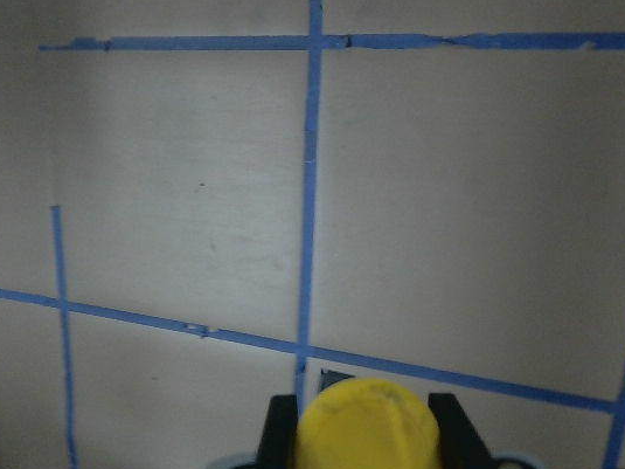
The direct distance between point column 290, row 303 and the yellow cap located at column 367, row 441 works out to 31.6 centimetres.
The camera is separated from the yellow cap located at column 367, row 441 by 13.1 centimetres.
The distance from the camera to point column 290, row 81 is 40.0 centimetres.
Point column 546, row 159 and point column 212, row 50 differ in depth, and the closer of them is point column 546, row 159.
